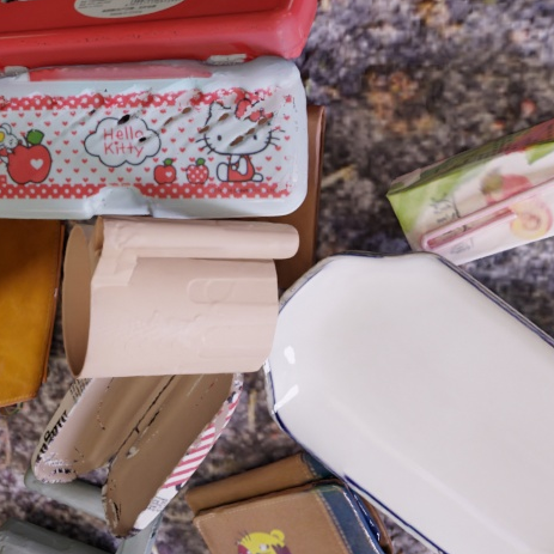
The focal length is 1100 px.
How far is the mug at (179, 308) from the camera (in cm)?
58.9
